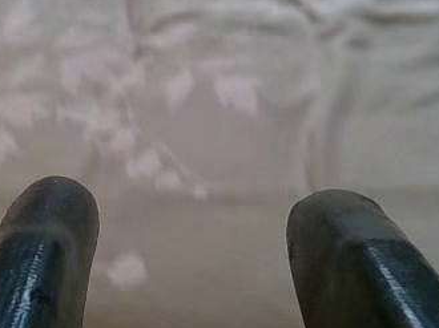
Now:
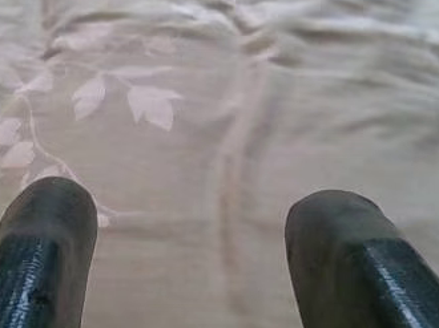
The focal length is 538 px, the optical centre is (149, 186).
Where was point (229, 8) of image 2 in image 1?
[300, 1]
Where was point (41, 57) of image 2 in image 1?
[132, 56]
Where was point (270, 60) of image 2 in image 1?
[343, 45]
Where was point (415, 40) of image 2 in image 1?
out of view
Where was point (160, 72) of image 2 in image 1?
[241, 62]
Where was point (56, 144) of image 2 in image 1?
[153, 129]
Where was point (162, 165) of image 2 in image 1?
[251, 143]
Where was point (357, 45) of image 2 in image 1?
[425, 26]
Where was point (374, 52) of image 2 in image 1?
out of view
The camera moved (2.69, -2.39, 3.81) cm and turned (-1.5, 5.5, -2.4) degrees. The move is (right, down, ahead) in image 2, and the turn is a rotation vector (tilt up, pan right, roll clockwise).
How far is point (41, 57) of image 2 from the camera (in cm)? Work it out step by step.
Match in image 1: (132, 56)
Lens distortion: small
Without the rotation = (132, 56) rotated by (1.5, -5.5, 2.4) degrees = (86, 38)
Disparity in x = 86 − 41 = 45 px
Pixels from centre = 86 − 149 = -63 px
Depth = (focal length × move right − pixels from centre × move ahead) / disparity = (538 × 2.69 − (-63) × 3.81) / 45 = (1447.22 − (-240.03)) / 45 = 1687.25 / 45 = 37.5 cm
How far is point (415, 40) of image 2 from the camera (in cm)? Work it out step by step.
Match in image 1: out of view, so can't triangulate
Estimated depth ≈ 37.7 cm
